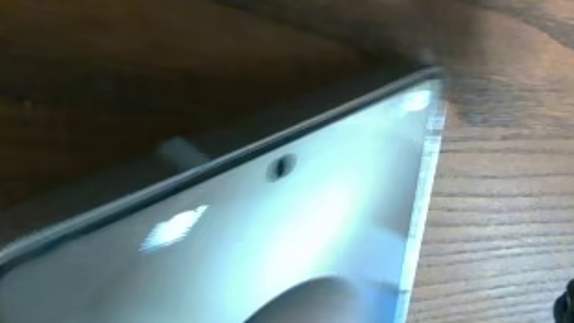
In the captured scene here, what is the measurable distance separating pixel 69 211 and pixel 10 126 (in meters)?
0.01

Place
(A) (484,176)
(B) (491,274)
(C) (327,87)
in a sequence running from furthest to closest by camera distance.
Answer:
(B) (491,274) → (A) (484,176) → (C) (327,87)

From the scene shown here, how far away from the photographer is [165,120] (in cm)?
9.2

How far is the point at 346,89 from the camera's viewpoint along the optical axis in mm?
101

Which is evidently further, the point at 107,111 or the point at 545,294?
the point at 545,294

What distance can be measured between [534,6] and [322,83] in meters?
0.05

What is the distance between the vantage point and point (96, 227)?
79 mm

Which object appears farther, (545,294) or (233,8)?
(545,294)

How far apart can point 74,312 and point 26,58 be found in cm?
3.4

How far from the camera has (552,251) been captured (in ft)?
0.54

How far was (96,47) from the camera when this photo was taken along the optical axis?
82mm

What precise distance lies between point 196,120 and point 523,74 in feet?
0.23

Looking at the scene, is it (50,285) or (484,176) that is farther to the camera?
(484,176)

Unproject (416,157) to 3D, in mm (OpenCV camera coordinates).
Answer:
(24, -1, 113)

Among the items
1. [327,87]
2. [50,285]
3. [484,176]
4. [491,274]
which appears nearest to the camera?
[50,285]

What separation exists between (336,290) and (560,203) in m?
0.07

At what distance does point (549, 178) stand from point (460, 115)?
4.0 cm

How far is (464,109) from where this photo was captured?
0.12 metres

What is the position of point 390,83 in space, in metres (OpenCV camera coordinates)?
(0.018, -0.014, 0.103)

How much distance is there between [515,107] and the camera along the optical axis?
0.414 feet

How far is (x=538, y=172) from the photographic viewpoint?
142 millimetres

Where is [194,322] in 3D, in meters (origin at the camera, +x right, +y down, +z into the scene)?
(-0.014, 0.024, 0.096)

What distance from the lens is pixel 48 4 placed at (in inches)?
3.02
